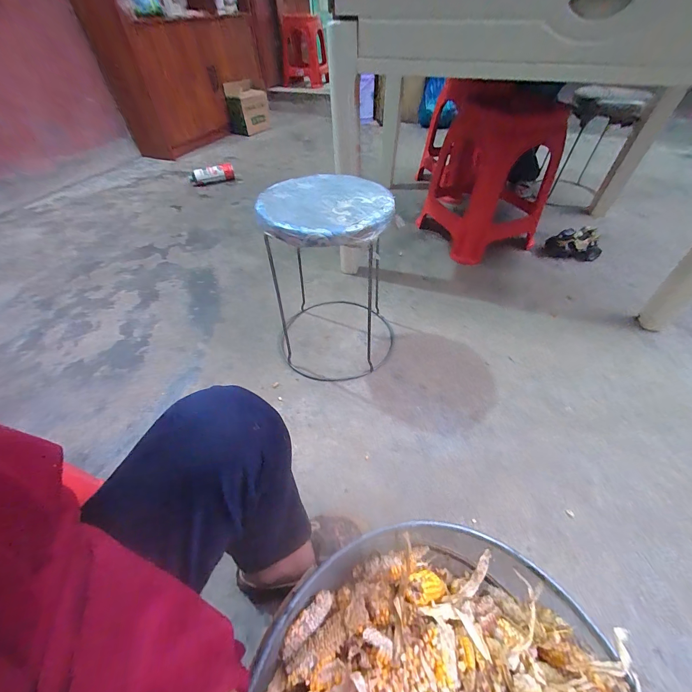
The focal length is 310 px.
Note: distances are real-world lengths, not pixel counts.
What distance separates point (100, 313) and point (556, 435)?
4.757 ft

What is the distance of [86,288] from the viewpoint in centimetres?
116.8

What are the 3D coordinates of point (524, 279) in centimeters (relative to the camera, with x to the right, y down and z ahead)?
(67.3, -25.0, 116.5)

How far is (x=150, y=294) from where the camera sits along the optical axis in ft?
3.829

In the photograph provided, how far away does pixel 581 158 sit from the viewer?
5.278 ft

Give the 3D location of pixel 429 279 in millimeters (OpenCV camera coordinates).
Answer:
(327, -257, 1206)

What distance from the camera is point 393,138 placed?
161.3 cm

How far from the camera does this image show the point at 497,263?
1.229 metres

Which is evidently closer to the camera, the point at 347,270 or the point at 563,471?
the point at 563,471

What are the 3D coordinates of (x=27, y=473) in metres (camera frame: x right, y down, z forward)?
(-0.222, 0.089, 0.215)

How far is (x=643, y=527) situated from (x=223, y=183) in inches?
87.09

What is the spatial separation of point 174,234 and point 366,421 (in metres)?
1.346

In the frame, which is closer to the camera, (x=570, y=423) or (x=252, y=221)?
(x=570, y=423)

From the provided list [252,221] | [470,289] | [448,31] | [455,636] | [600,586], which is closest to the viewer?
[455,636]

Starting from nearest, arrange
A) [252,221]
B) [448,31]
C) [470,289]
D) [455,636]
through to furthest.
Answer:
[455,636] → [448,31] → [470,289] → [252,221]

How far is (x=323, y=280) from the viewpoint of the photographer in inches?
47.72

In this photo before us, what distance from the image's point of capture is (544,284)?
3.765 feet

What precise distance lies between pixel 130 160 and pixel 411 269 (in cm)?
200.9

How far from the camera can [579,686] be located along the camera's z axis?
0.349 metres

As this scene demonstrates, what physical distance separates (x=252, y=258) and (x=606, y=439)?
1277mm

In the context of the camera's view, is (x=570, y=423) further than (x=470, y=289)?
No

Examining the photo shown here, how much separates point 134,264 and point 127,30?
1.581 m

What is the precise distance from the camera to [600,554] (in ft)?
1.974
